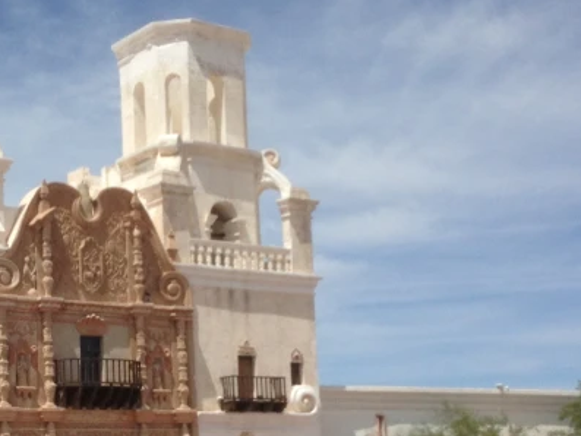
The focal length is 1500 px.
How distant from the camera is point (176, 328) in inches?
1552

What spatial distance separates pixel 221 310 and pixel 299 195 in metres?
4.55

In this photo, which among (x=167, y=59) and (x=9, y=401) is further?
(x=167, y=59)

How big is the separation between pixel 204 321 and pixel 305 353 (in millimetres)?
3423

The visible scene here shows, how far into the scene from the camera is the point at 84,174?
41194 mm

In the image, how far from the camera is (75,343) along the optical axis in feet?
124

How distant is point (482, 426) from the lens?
44.8 meters

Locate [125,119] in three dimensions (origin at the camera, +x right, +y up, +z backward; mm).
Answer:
(-4830, 2885, -43759)

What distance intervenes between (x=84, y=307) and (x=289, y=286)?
6.60 meters

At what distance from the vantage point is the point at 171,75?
42585mm

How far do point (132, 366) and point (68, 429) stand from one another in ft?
7.73

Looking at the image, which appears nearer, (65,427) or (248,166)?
(65,427)

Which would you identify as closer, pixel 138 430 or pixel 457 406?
pixel 138 430

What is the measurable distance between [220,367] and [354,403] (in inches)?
195

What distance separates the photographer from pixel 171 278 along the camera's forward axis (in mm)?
39673

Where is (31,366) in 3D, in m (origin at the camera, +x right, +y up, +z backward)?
(-6.34, -3.64, -36.58)

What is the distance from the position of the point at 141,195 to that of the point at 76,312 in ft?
15.5

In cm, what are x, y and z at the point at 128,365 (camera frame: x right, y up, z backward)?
(-413, -374, -3801)

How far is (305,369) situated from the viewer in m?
41.8

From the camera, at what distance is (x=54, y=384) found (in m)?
36.6

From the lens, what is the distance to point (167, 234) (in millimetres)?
40022
